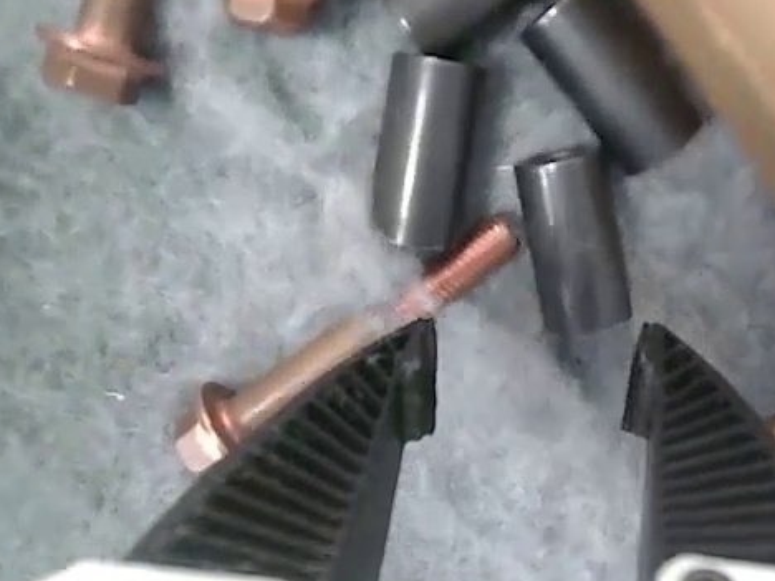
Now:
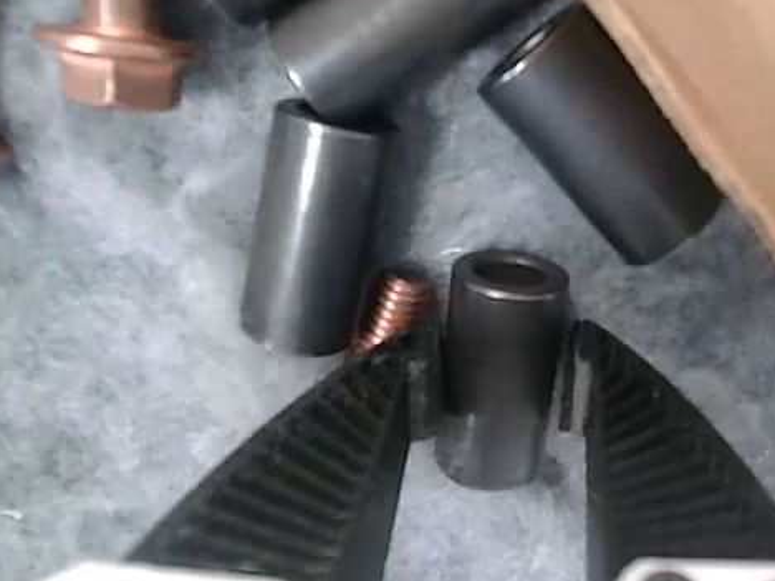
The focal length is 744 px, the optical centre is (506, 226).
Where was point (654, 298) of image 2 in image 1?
[655, 209]
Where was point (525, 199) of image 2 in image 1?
[559, 124]
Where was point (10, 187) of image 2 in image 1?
[156, 102]
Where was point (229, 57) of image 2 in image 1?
[337, 7]
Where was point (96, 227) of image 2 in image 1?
[221, 139]
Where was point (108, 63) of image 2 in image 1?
out of view
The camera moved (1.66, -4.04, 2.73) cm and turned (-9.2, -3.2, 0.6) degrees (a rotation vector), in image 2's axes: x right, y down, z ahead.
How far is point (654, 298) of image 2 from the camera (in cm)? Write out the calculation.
In image 1: (655, 209)
Lens distortion: small
Without the rotation = (655, 209) rotated by (9.2, 3.2, -0.6) degrees = (701, 85)
Disparity in y = 85 − 298 = -213 px
Pixels from centre = 85 − 226 = -141 px
Depth = (focal length × move down − pixels from centre × move ahead) ÷ disparity = (744 × (-4.04) − (-141) × 2.73) ÷ (-213) = (-3005.76 − (-384.93)) ÷ (-213) = -2620.83 ÷ (-213) = 12.3 cm
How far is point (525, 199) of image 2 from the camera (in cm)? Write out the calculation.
In image 1: (559, 124)
Lens distortion: small
Without the rotation = (559, 124) rotated by (9.2, 3.2, -0.6) degrees = (602, -3)
Disparity in y = -3 − 199 = -202 px
Pixels from centre = -3 − 226 = -229 px
Depth = (focal length × move down − pixels from centre × move ahead) ÷ disparity = (744 × (-4.04) − (-229) × 2.73) ÷ (-202) = (-3005.76 − (-625.17)) ÷ (-202) = -2380.59 ÷ (-202) = 11.8 cm
